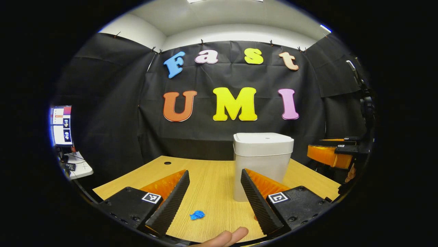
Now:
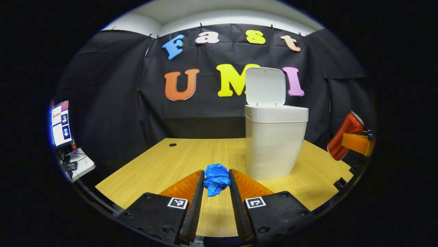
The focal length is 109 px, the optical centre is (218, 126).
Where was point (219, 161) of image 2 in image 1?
[209, 182]
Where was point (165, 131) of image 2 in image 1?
[161, 149]
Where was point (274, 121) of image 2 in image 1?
[255, 154]
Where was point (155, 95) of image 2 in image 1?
[154, 113]
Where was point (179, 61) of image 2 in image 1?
[179, 80]
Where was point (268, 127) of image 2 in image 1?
[252, 160]
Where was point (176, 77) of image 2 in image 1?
[175, 97]
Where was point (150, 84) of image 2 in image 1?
[150, 102]
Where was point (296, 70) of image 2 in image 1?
[292, 91]
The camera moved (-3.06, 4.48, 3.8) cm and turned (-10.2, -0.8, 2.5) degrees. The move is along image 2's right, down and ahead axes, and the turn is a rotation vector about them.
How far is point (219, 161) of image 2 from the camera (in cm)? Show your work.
Same point in image 1: (209, 182)
Lens distortion: too large to triangulate
Depth by eye ≈ 47.5 cm
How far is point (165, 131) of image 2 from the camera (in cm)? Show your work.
Same point in image 1: (161, 149)
Lens distortion: too large to triangulate
Depth by eye ≈ 81.7 cm
